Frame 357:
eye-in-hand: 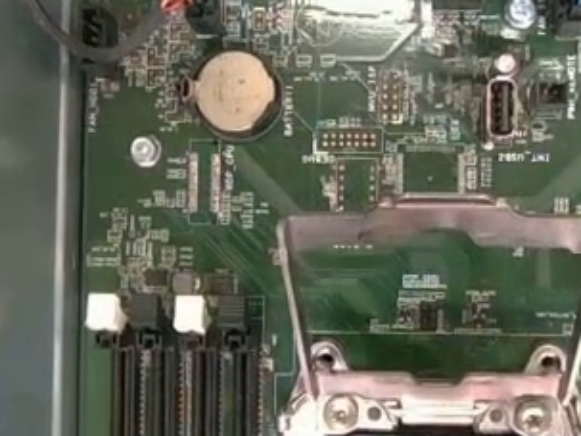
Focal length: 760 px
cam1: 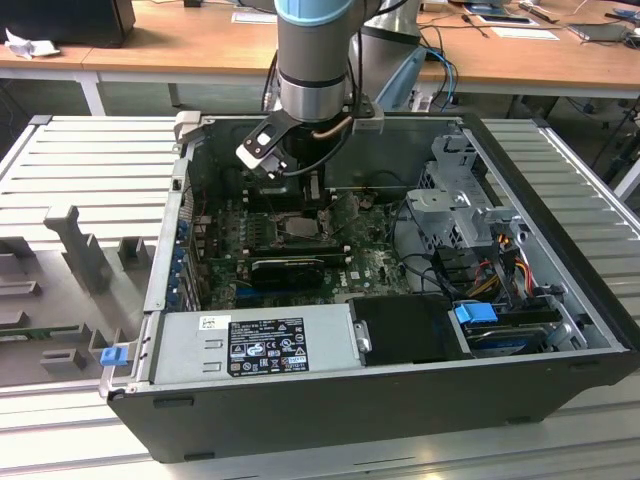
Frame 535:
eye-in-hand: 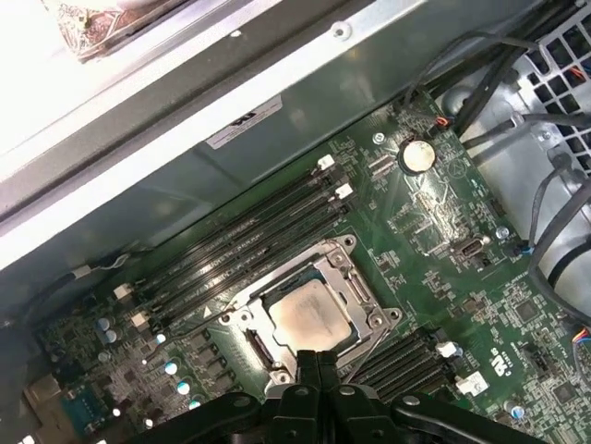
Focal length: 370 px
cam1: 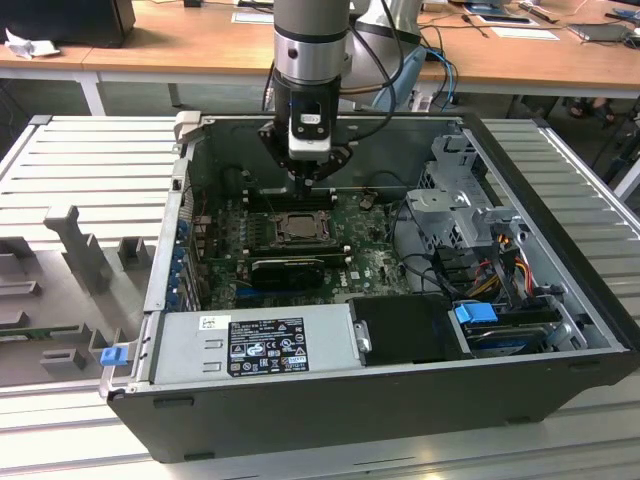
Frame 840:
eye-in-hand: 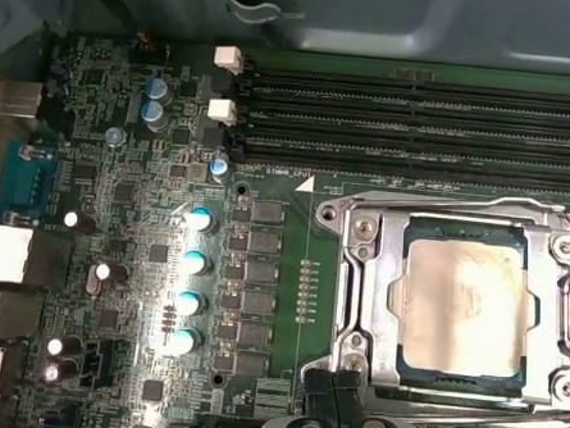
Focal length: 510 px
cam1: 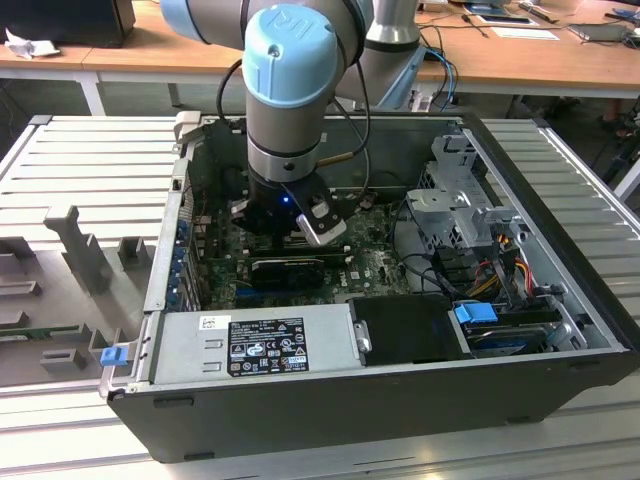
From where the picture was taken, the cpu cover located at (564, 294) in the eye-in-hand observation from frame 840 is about 16.9cm away.
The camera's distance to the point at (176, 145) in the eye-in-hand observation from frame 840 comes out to 18.9cm.
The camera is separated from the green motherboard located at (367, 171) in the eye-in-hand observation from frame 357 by 19.1cm.
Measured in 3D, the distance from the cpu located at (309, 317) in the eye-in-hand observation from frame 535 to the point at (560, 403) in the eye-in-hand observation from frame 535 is 17.3cm.
